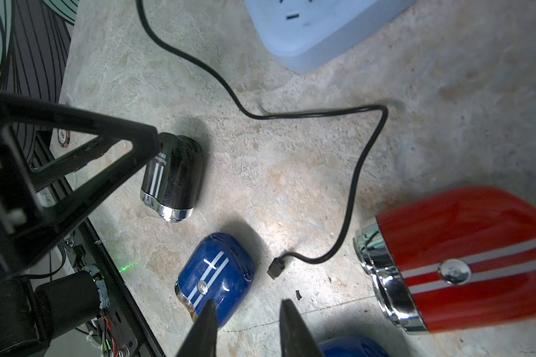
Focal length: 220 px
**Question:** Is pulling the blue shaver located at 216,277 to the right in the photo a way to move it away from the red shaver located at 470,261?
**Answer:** no

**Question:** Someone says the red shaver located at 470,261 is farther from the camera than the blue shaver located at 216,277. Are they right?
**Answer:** no

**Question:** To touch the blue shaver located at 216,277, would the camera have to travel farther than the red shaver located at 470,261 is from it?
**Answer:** yes

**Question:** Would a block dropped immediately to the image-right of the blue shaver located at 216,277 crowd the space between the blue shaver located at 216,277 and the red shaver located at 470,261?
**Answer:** yes

